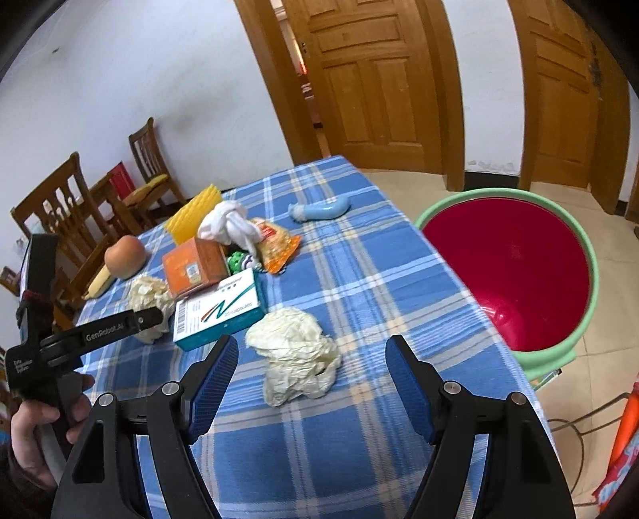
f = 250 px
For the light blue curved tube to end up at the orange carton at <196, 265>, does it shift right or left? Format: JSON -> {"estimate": "left"}
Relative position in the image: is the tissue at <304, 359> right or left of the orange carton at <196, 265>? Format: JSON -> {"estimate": "right"}
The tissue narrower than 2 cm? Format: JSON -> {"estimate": false}
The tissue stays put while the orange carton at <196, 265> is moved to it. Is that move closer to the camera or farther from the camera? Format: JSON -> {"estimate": "closer"}
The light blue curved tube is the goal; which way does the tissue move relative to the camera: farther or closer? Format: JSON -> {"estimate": "farther"}
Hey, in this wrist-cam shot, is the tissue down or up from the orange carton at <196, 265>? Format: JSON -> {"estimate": "down"}
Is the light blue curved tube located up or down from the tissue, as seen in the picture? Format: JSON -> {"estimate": "up"}
